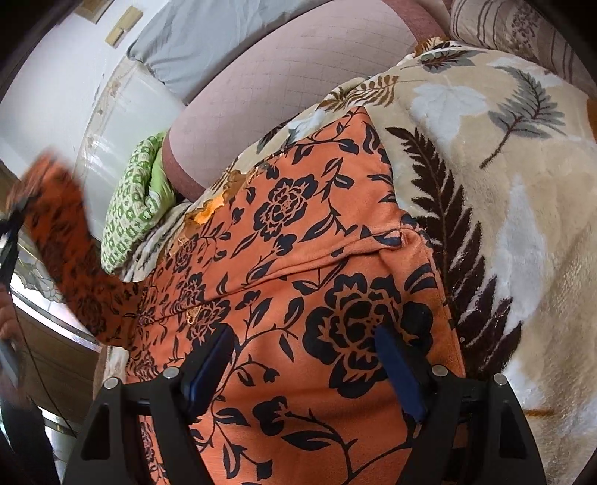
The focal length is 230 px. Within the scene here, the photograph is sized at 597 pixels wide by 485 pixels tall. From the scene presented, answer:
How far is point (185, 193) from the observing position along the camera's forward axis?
1.808 ft

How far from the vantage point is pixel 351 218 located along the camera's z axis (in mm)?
149

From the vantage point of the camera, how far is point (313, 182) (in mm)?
198

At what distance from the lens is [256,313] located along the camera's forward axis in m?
0.169

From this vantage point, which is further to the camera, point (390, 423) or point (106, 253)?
point (106, 253)

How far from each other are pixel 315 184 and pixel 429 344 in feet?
0.513

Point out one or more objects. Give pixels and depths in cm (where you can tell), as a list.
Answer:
- beige fleece blanket (522, 194)
- green-and-white patterned cloth (131, 209): 48.4 cm
- mauve grid-patterned pillow (284, 86): 35.1 cm
- orange garment (306, 261): 16.0 cm
- pale blue pillow (209, 41)

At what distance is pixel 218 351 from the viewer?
0.299 ft

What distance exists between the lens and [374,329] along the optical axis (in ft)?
0.377

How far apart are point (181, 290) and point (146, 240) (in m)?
0.399

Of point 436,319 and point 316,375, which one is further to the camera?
point 316,375

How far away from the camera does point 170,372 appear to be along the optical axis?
0.071 m

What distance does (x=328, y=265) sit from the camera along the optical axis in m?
0.150

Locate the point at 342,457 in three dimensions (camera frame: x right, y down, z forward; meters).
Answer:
(0.020, 0.098, 0.083)

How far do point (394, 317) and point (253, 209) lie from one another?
0.189 metres

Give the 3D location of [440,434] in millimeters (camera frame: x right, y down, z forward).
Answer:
(39, 49, 43)

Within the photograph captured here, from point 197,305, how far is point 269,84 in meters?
0.419

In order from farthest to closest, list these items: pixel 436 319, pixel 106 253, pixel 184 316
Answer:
1. pixel 106 253
2. pixel 184 316
3. pixel 436 319
